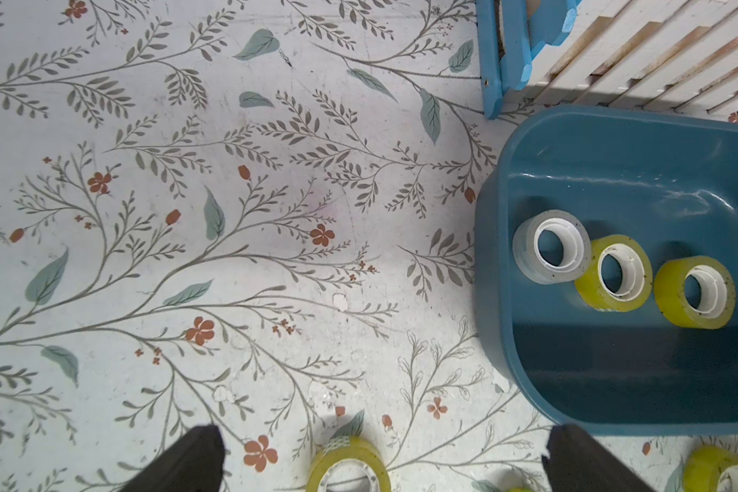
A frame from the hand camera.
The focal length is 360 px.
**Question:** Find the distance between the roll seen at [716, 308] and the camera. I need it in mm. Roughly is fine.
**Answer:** 255 mm

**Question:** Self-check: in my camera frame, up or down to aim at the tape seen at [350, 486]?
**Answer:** down

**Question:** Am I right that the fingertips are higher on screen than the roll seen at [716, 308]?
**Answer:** no

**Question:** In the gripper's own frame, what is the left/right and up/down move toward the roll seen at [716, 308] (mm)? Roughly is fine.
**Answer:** right by 227 mm, down by 68 mm

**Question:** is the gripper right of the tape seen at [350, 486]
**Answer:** yes

